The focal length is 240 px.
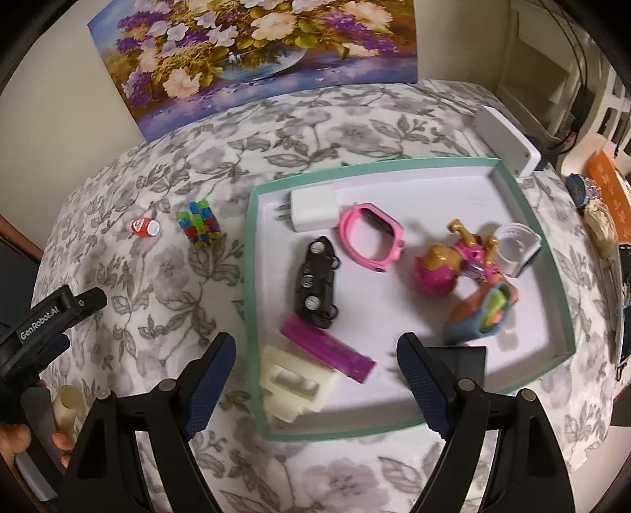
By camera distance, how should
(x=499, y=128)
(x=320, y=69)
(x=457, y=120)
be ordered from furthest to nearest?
(x=320, y=69) > (x=457, y=120) > (x=499, y=128)

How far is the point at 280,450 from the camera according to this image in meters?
0.161

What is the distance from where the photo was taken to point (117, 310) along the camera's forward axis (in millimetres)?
243

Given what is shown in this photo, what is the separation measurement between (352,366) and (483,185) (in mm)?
246

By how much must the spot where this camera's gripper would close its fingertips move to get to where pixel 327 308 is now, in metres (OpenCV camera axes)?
(0.009, -0.008, 0.054)

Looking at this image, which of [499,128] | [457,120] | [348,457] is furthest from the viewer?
[457,120]

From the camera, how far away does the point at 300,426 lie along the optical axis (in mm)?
167

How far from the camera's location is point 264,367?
165mm

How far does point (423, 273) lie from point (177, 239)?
0.271m

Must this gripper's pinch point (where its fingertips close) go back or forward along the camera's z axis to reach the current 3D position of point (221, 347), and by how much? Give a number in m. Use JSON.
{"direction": "back", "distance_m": 0.034}

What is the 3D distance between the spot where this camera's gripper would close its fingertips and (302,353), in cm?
6.9

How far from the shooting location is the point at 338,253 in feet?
0.713

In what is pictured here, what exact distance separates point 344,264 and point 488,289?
123mm

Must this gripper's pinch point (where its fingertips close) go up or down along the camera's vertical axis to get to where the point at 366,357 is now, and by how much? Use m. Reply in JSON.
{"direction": "down", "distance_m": 0.031}

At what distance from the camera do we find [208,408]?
0.245 ft

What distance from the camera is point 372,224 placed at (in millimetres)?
223

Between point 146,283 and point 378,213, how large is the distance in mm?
275

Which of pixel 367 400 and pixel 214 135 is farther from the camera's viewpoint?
pixel 214 135

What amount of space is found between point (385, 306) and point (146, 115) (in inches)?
22.52

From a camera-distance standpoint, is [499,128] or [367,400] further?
[499,128]

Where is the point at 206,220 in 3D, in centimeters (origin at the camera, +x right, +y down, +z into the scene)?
(-11.0, -5.1, 22.6)

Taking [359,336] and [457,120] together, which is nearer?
[359,336]

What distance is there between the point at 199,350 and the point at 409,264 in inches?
8.33

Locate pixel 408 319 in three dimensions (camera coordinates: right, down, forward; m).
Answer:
(0.077, 0.039, 0.185)

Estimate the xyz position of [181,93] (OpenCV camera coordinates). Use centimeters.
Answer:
(-25.8, -34.6, 32.2)

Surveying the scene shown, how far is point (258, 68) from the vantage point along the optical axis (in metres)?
0.305

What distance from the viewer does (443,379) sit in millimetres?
72
